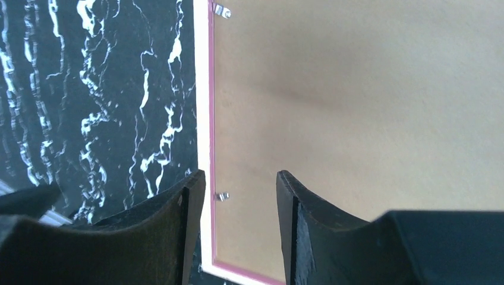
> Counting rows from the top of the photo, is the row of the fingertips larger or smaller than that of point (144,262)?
Smaller
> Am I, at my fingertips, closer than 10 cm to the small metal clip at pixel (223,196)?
Nope
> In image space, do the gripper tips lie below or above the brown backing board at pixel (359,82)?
Below
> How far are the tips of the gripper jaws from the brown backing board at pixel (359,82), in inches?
5.7 in
